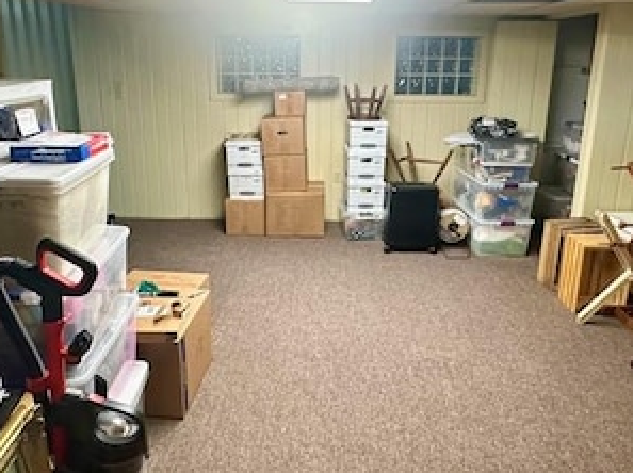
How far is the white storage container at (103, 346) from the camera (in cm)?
199.9
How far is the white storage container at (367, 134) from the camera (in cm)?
455.9
